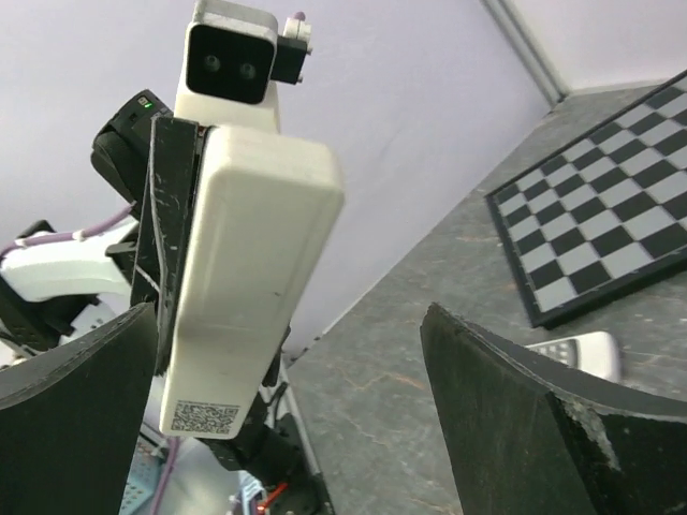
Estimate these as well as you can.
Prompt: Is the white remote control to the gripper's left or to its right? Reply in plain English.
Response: right

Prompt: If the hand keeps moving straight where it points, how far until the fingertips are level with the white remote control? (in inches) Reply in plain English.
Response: 4.6 in along the approach axis.

